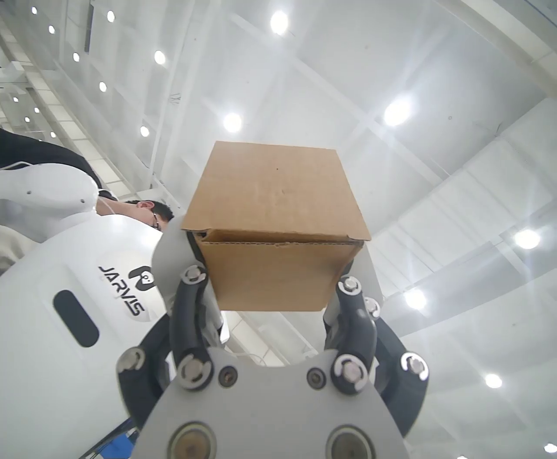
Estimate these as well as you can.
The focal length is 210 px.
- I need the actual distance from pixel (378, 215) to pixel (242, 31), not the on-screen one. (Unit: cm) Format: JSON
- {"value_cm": 693.7}
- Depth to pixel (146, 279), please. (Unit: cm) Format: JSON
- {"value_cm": 24.3}
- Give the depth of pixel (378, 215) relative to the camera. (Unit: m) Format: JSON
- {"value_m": 6.872}
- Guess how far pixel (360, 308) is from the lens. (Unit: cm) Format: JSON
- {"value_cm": 8.1}
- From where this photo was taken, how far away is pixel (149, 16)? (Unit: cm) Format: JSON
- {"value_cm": 616.3}
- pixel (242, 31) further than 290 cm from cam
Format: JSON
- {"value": true}
